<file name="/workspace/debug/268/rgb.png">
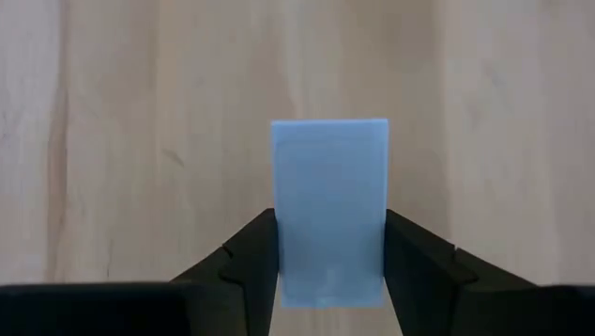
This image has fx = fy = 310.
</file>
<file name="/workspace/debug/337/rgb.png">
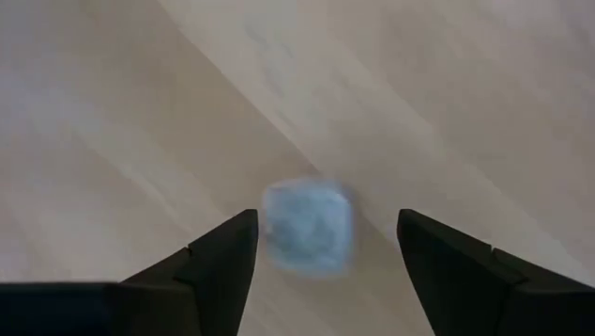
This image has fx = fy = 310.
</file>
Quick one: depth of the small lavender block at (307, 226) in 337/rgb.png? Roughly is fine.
approximately 13 centimetres
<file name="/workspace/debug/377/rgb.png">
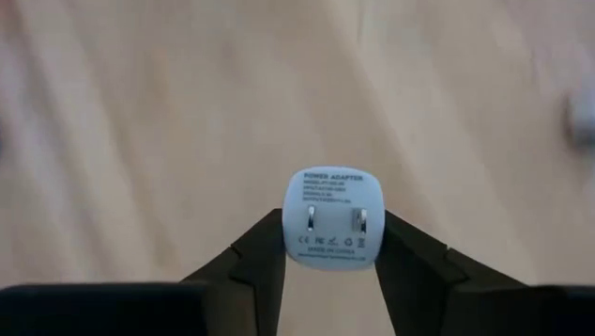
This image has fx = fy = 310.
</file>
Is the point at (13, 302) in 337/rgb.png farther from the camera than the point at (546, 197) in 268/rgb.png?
nope
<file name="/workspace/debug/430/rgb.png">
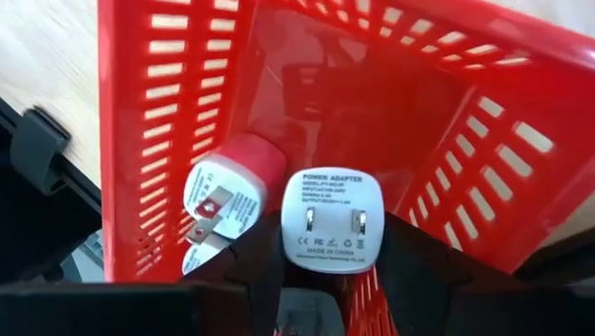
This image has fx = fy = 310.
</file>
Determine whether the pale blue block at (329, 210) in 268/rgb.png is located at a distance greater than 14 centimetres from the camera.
nope
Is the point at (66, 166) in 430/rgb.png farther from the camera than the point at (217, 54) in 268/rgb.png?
yep
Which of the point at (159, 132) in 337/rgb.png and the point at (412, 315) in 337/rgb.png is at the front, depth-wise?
the point at (412, 315) in 337/rgb.png
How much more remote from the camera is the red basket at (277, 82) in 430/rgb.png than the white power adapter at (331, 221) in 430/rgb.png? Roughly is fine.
approximately 4 centimetres
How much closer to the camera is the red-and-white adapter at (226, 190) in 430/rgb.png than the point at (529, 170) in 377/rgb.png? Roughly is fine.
8 centimetres
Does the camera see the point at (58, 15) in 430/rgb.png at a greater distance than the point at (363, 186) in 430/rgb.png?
yep
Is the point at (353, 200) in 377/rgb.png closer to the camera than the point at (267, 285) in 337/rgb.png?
yep
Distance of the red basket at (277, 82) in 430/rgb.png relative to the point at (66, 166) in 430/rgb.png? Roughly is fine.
approximately 15 centimetres
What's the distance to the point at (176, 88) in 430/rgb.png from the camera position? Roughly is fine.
approximately 11 centimetres
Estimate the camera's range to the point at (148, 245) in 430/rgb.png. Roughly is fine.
approximately 13 centimetres
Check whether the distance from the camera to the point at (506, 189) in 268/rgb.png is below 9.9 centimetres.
nope
